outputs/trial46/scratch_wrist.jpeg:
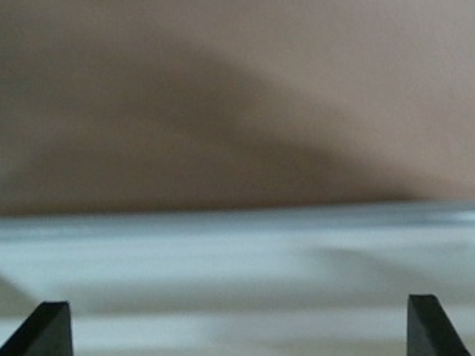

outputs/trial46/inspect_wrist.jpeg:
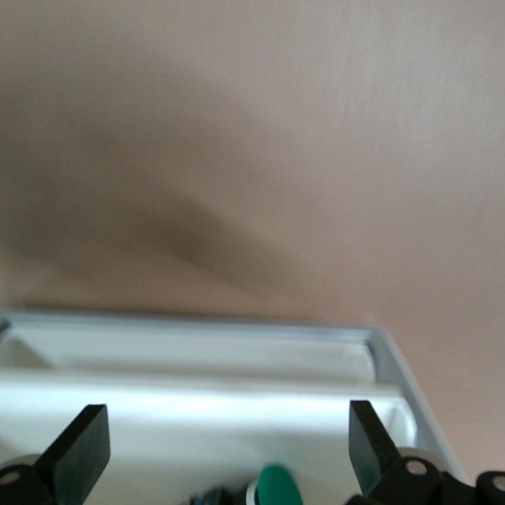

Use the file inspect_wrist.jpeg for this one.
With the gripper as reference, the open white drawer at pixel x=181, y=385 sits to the left.
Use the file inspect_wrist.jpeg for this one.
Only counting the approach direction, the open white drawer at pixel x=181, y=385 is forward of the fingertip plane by 48 millimetres.
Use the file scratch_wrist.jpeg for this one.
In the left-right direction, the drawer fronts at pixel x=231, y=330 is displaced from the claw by 6 millimetres left.
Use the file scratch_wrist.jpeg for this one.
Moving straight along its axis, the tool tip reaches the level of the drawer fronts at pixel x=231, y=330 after 28 millimetres.
